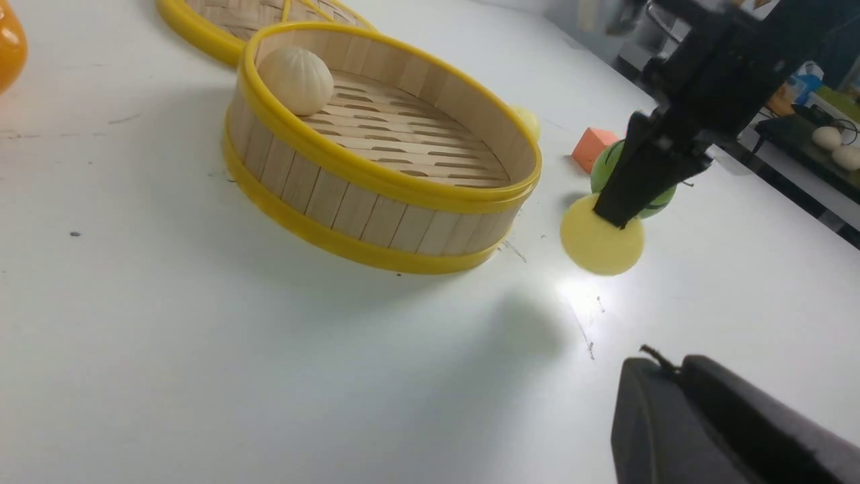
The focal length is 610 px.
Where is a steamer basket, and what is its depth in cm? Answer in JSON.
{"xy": [395, 175], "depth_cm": 34.8}
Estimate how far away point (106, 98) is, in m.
0.401
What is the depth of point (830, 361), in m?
0.545
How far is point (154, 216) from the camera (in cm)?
33.8
